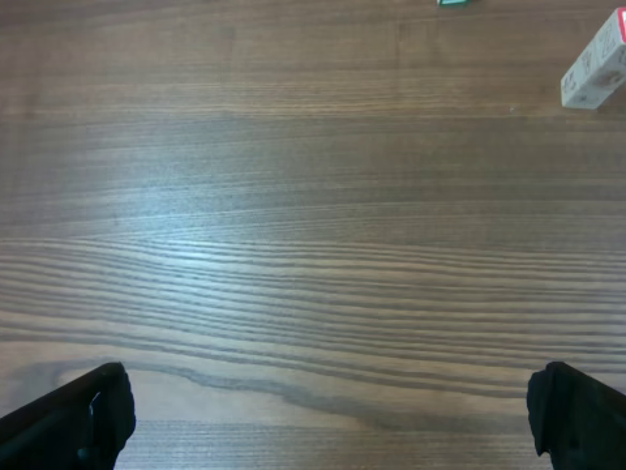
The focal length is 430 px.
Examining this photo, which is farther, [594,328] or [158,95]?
[158,95]

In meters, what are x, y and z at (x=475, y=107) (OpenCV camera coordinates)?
(0.149, -0.116, 0.378)

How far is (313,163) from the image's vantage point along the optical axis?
0.39 metres

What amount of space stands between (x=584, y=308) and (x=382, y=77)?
10.59 inches

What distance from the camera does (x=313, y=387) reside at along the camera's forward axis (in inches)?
13.63

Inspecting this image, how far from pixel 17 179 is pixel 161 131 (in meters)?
0.15

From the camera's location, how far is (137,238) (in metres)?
0.40

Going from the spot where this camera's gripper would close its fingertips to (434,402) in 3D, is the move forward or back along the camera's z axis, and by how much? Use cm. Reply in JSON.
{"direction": "forward", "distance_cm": 23.6}

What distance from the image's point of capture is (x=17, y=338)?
0.39 metres

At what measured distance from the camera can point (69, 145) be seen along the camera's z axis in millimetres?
426

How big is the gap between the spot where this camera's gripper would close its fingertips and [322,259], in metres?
0.27

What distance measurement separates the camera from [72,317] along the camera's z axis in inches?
15.29

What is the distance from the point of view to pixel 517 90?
1.236 feet

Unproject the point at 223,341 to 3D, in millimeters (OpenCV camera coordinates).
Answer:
(-75, 90, 365)

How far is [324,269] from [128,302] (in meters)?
0.18

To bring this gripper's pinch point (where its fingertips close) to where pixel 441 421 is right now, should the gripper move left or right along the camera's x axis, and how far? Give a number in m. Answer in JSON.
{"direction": "right", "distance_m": 0.097}

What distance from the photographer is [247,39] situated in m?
0.43

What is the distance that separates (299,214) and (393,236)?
0.09 meters

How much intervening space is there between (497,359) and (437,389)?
5.4cm

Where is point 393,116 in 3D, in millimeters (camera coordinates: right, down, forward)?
(74, -109, 387)

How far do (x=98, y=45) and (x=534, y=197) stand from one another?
453 millimetres

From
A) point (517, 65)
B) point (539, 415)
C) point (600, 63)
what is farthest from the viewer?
point (517, 65)

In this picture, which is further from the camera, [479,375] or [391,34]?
[391,34]

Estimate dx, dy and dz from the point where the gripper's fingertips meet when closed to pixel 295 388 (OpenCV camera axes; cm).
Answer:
(-1.9, 9.2, 25.3)

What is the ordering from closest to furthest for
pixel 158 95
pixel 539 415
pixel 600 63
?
pixel 539 415, pixel 600 63, pixel 158 95

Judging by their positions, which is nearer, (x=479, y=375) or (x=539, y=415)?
(x=539, y=415)

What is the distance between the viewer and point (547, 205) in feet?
1.15
